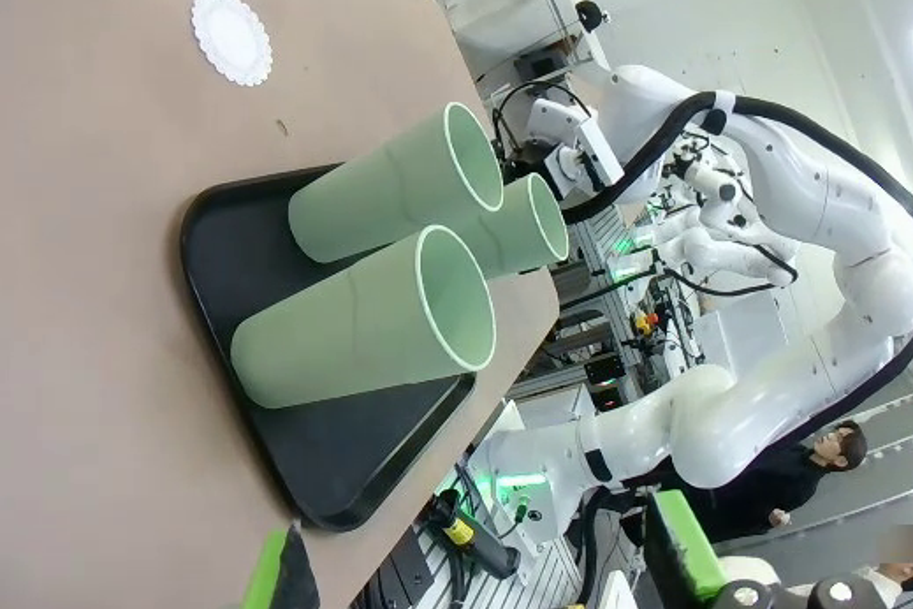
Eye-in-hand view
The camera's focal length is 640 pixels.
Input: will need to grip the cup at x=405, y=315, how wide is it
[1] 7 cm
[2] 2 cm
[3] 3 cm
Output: [1]
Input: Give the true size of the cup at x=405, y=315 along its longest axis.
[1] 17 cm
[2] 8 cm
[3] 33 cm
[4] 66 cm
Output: [1]
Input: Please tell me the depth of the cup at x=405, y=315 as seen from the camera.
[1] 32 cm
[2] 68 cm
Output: [1]
